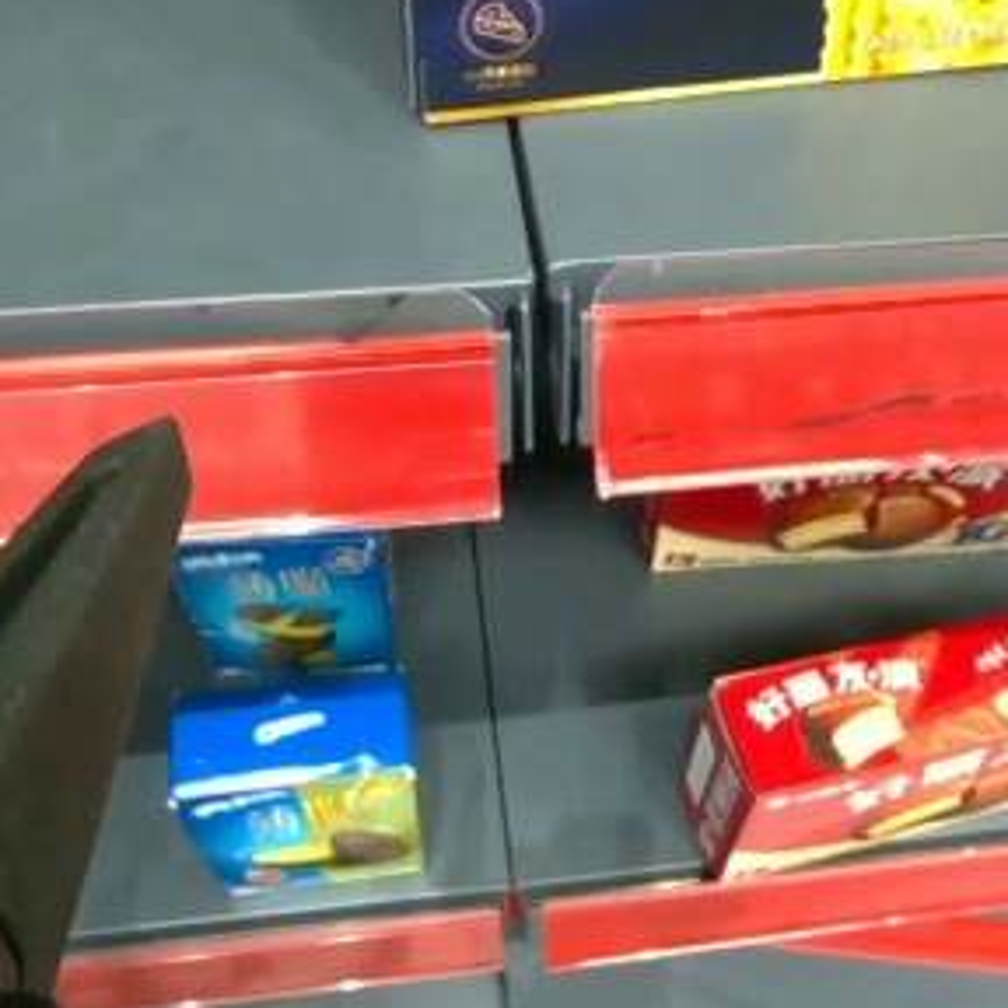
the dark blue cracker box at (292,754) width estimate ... 0.094 metres
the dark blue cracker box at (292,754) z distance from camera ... 0.451 metres
